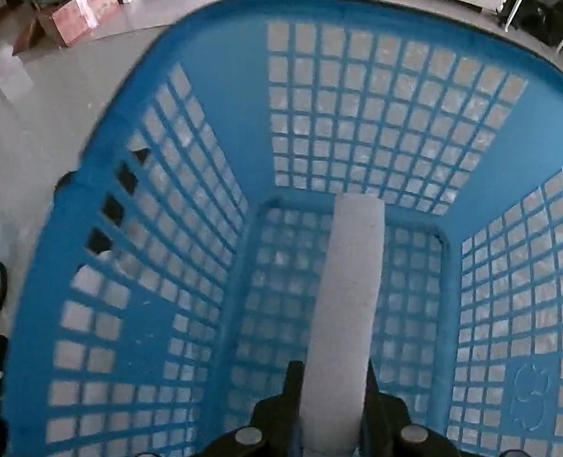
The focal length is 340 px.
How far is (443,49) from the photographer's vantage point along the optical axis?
0.110 m

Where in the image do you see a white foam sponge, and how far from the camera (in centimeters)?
[345,316], 9.4 centimeters

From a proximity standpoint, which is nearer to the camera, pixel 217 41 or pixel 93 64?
pixel 217 41

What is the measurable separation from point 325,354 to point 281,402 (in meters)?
0.019

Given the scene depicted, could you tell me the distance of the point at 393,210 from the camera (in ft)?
0.642

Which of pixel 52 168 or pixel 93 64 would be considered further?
pixel 93 64

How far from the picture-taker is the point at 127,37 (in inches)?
12.77

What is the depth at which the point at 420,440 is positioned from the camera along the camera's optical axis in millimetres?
60

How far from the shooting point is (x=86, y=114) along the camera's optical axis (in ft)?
0.852

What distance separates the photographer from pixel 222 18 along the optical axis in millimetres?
108

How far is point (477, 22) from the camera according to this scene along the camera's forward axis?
1004mm

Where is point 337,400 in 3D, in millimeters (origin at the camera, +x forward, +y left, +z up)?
(80, -14, -46)

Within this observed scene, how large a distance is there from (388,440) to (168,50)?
13.6 centimetres

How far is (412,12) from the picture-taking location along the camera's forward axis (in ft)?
0.334

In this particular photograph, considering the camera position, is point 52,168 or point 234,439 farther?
point 52,168

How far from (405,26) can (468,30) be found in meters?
0.025

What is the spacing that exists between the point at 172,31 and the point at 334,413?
13.3cm

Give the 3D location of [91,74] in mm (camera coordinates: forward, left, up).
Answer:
(291, 205, 171)
